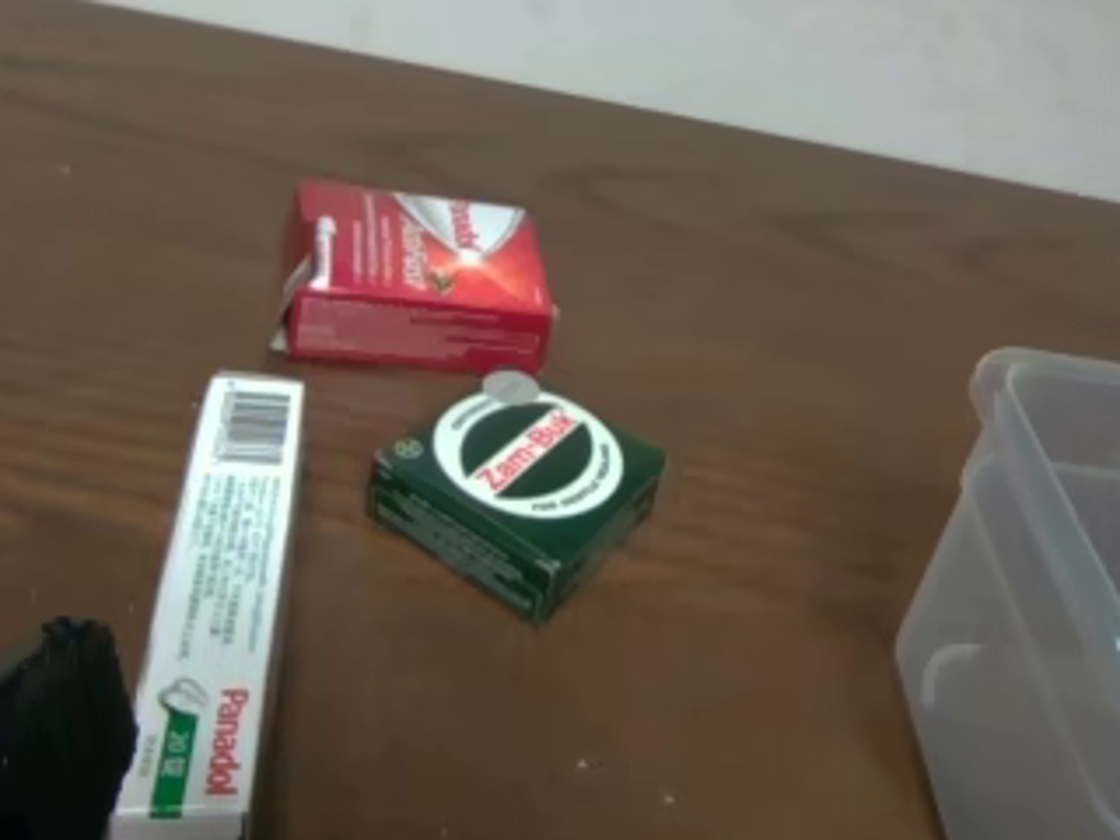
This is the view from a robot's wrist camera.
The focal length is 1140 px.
estimated 3D distance, the white Panadol box at (215, 635) to the red box at (414, 267): 7.0 inches
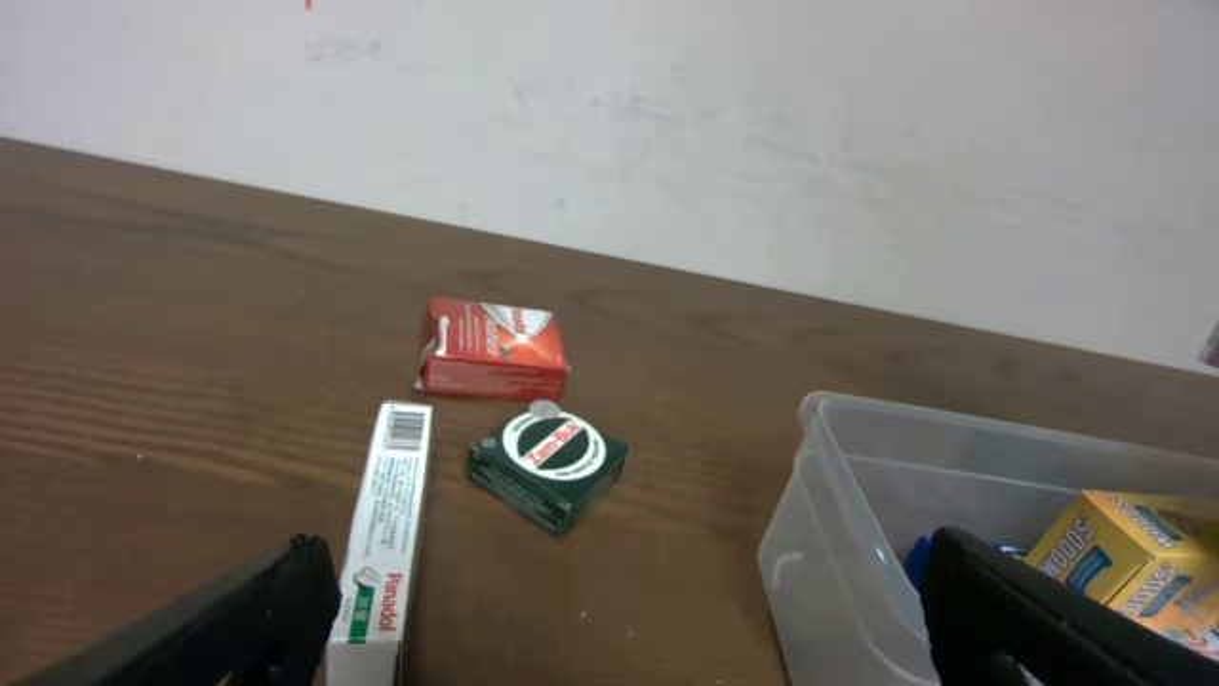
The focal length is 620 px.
estimated 3D distance, the white Panadol box at (383, 542) to the dark green box at (547, 464): 4.2 inches
